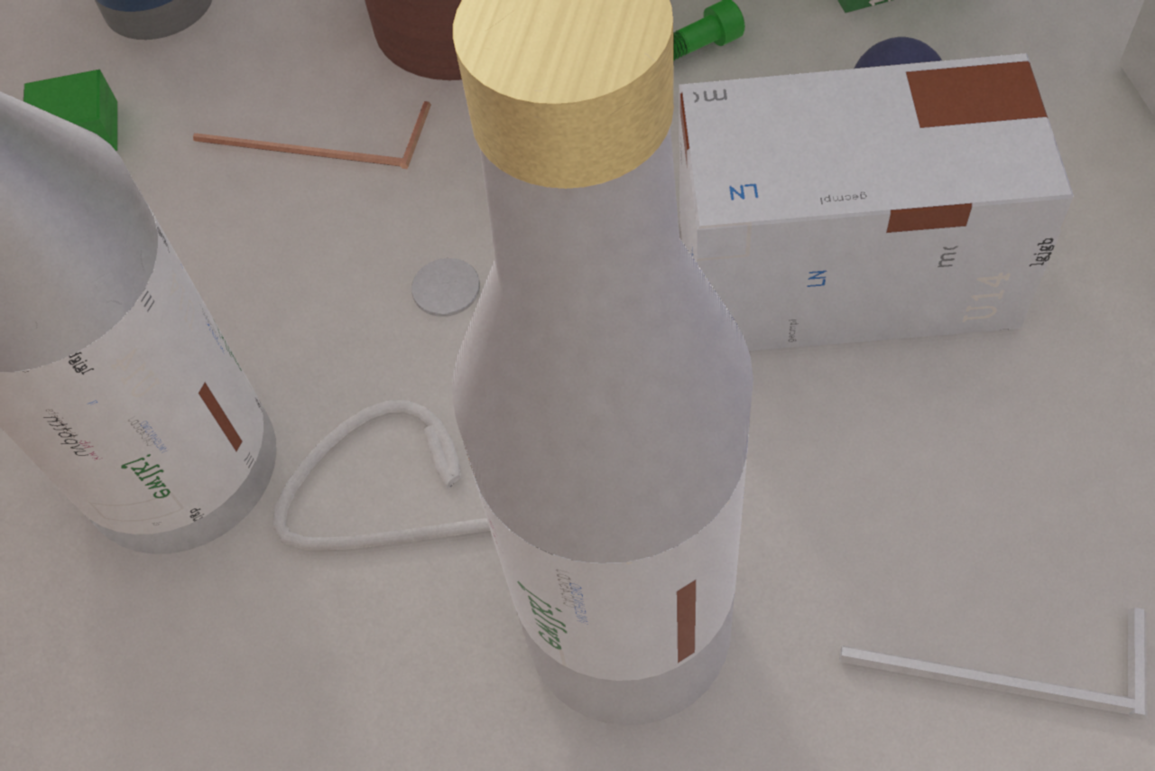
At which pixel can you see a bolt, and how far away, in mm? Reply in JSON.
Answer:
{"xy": [710, 29], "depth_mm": 476}

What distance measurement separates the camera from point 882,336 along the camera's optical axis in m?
0.409

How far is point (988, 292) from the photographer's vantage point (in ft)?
1.284

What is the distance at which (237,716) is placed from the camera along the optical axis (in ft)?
1.191

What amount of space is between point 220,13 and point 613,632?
0.345 meters

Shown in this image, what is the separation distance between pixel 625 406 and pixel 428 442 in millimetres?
191

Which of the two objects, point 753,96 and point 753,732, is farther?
point 753,96

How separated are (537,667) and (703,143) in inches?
6.29

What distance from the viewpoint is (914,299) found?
392mm

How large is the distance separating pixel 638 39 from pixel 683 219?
9.96 inches

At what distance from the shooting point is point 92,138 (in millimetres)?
304

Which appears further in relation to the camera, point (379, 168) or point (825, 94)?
point (379, 168)

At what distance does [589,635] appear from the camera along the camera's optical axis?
0.960 feet

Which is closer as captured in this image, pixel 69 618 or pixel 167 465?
pixel 167 465

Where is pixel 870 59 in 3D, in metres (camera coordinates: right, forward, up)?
(0.102, 0.437, 0.113)

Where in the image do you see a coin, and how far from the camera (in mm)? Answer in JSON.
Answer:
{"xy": [446, 287], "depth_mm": 434}

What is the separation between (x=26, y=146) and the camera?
0.278m

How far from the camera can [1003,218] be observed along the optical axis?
0.359m

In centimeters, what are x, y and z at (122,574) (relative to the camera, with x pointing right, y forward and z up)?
(-14.1, 38.9, -5.8)
